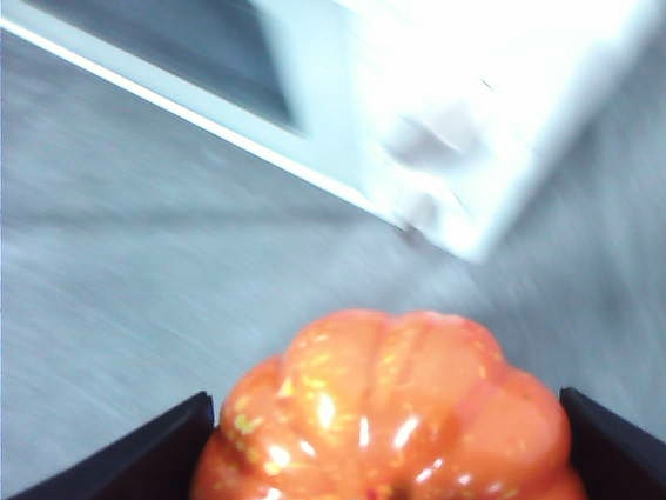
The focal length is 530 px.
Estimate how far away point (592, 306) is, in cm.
28.4
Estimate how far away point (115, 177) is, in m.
0.304
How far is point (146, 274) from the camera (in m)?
0.290
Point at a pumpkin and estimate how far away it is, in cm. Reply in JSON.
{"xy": [392, 452], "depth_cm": 8.3}
